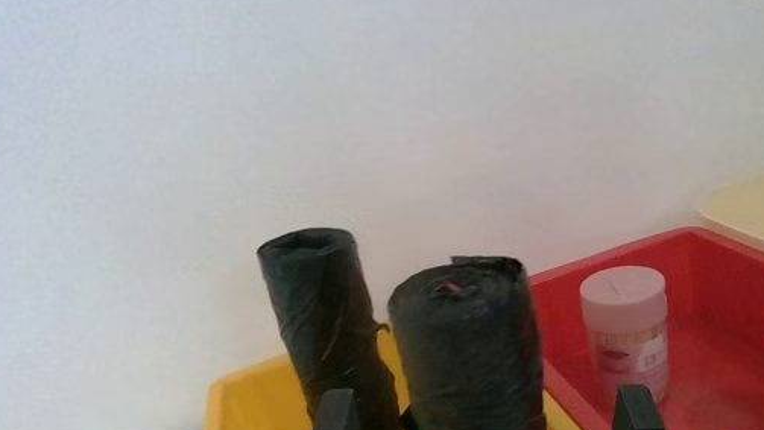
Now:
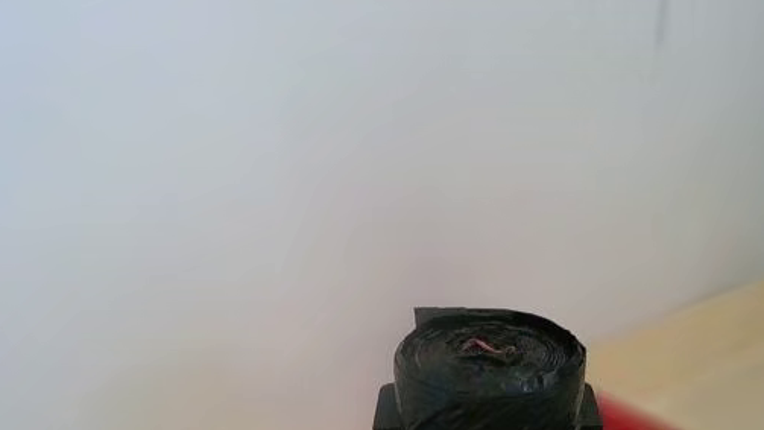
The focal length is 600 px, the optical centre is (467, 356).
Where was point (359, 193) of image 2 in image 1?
[470, 27]
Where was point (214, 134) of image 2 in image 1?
out of view
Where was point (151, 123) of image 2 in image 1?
out of view
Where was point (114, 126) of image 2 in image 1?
out of view
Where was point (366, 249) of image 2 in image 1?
[479, 84]
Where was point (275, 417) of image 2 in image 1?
[400, 242]
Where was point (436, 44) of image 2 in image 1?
out of view
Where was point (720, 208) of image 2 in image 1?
out of view
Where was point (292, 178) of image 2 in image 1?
[407, 14]
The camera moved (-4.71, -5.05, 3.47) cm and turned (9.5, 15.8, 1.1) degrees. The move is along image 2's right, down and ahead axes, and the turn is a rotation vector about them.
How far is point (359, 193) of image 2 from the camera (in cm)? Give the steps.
Match in image 1: (470, 27)
Lens distortion: small
With the camera's turn undone = (470, 27) rotated by (-9.5, -15.8, -1.1) degrees = (301, 139)
Disparity in x = 301 - 359 = -58 px
Pixels from centre = 301 - 467 = -166 px
Depth = (focal length * move right - pixels from centre * move ahead) / disparity = (600 * (-4.71) - (-166) * 3.47) / (-58) = (-2826 - (-576.02)) / (-58) = -2249.98 / (-58) = 38.8 cm
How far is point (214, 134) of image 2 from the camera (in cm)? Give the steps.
Match in image 1: out of view, so can't triangulate
Depth by eye ≈ 33.1 cm
